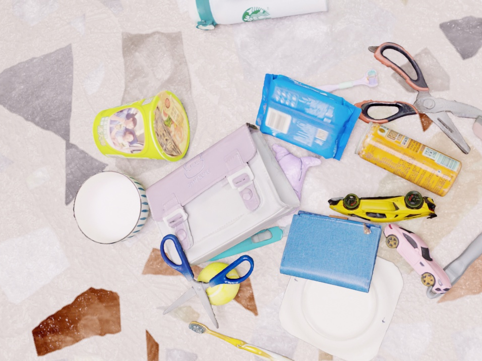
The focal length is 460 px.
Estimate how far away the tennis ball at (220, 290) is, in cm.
70.7
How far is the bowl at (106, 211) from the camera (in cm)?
75.0
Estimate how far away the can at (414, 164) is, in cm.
67.8
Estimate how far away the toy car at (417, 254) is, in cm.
65.1
